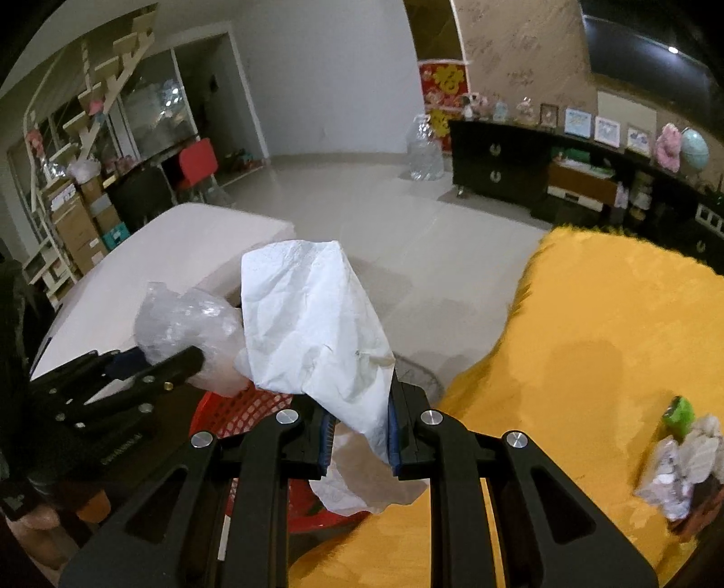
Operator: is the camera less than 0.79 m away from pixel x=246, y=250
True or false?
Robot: true
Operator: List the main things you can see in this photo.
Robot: Gripper, white tissue, red basket, yellow cover, black cabinet, staircase, boxes
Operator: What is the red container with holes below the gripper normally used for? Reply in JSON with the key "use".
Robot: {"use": "holding items or trash"}
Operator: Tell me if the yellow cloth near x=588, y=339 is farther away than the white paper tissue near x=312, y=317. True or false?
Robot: true
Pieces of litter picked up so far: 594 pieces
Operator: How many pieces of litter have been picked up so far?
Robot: So far, 594 pieces of litter have been picked up.
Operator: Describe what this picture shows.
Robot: A black gripper holds a crumpled white sheet above a red basket in a living room, with a yellow-covered surface on the right and a long black cabinet in the background.
